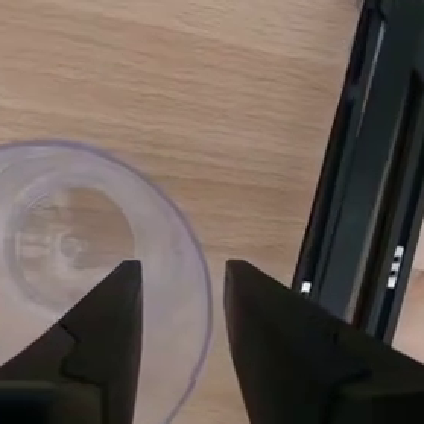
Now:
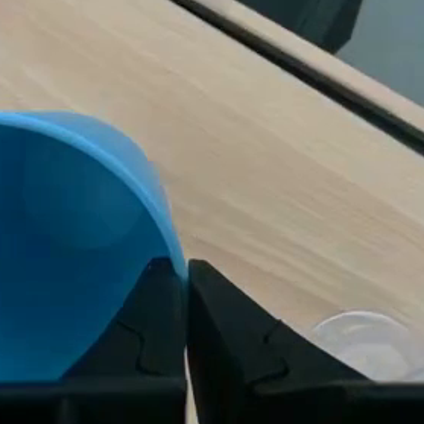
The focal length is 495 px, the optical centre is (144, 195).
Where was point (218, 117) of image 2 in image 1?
out of view
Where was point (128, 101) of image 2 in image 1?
out of view
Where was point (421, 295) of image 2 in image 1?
[115, 104]
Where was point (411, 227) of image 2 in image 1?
[66, 19]
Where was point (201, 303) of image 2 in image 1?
on the gripper
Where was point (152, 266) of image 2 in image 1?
on the gripper
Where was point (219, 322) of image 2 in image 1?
on the gripper
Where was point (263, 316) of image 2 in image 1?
on the gripper
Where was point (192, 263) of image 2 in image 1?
on the gripper
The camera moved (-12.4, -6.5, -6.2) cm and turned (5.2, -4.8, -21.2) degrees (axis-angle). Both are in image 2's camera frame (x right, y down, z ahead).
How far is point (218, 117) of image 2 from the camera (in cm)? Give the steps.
Same point in image 1: out of view, so can't triangulate
Estimated depth ≈ 25.1 cm
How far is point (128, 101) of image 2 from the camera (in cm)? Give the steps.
Same point in image 1: out of view, so can't triangulate
Estimated depth ≈ 25.4 cm
